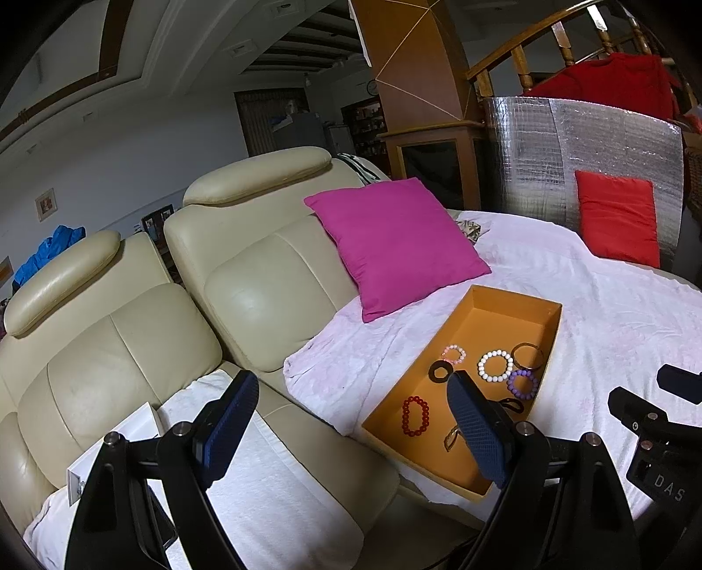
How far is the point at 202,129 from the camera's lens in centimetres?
302.7

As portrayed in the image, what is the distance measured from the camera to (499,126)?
0.880 meters

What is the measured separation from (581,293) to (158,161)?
4388mm

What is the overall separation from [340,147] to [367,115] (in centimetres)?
80.3

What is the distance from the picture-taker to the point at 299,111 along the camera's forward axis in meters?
3.697

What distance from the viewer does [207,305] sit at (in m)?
0.621

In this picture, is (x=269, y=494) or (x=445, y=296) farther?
(x=445, y=296)

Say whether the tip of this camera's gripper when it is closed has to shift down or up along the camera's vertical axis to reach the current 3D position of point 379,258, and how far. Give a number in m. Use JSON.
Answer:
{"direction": "up", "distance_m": 0.132}

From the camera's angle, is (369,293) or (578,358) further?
(369,293)

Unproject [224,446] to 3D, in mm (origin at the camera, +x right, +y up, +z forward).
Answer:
(-44, -51, 77)

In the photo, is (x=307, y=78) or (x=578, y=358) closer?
(x=578, y=358)

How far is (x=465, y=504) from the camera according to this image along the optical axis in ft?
0.868

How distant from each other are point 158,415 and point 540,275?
1021 mm

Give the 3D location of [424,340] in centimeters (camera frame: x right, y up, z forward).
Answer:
(14.6, -7.8, 51.7)

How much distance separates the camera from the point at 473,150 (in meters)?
0.893

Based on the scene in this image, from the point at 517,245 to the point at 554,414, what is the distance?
0.582m

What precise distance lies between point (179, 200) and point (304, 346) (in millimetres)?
3722

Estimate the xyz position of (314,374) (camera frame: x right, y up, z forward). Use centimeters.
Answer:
(-7.5, -15.3, 54.5)

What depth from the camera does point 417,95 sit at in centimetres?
87.1

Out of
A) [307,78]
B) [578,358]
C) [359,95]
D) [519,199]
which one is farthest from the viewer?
[359,95]

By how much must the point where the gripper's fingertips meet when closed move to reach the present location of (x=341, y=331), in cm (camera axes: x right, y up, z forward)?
(-2.0, -3.5, 47.8)

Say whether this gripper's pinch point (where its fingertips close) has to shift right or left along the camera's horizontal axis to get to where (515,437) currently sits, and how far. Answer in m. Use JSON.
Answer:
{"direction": "right", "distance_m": 0.055}

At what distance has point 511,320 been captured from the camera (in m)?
0.470

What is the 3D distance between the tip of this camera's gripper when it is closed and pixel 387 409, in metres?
0.284

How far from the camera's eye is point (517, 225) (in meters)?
0.756

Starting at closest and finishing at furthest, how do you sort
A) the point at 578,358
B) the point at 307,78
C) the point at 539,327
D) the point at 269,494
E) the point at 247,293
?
1. the point at 269,494
2. the point at 578,358
3. the point at 539,327
4. the point at 247,293
5. the point at 307,78

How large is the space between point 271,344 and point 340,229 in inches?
12.56
